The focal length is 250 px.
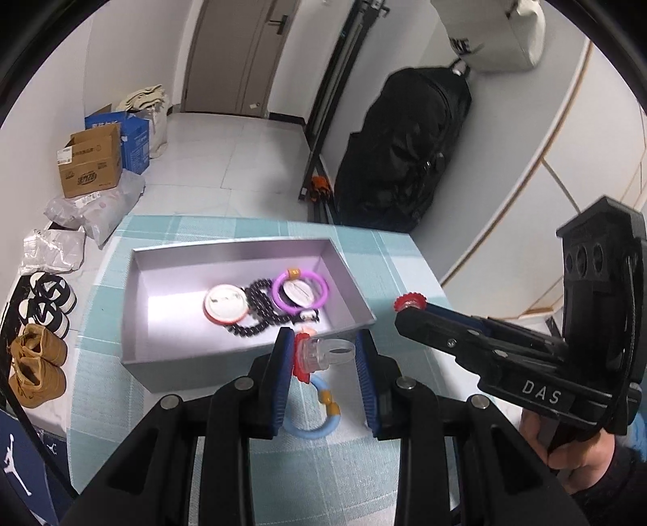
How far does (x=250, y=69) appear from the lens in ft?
5.20

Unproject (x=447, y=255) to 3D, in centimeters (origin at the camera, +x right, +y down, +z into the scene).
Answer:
(26.8, -4.5, 49.1)

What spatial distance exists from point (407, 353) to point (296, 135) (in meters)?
2.06

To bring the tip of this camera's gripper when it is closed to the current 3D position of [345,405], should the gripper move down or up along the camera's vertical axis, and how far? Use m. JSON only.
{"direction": "down", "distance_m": 0.076}

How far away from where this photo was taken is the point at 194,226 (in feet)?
0.91

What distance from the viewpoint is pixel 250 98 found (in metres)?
1.81

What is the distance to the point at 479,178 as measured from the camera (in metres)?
0.39

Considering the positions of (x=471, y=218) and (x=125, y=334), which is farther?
(x=471, y=218)

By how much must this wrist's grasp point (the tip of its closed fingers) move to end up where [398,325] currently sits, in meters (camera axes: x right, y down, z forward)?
(0.047, -0.005, 0.015)

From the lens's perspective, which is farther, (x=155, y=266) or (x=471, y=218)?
(x=471, y=218)

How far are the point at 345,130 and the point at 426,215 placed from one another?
2.590ft

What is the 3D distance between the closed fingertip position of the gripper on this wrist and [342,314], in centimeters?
9.5

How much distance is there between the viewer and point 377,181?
0.49m

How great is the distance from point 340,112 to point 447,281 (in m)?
1.10

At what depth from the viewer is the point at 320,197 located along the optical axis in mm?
1114

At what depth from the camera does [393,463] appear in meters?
0.16

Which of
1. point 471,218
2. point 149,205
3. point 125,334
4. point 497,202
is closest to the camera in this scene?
point 125,334

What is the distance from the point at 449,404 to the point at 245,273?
201 mm

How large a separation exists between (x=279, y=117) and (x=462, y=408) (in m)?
2.54

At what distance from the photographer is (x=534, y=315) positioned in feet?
3.33

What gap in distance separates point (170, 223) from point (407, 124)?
17.20 inches

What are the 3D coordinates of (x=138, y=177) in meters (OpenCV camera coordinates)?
(-0.823, -0.440, 0.818)

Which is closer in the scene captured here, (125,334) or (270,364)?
(270,364)

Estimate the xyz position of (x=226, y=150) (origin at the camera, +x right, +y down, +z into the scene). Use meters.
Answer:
(-0.605, -0.783, 1.336)

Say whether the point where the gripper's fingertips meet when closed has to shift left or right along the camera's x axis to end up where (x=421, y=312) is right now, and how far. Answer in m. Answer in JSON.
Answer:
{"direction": "right", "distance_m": 0.059}

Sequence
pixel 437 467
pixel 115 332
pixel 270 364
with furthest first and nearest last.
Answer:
pixel 115 332 → pixel 270 364 → pixel 437 467

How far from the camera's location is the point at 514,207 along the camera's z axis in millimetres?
358
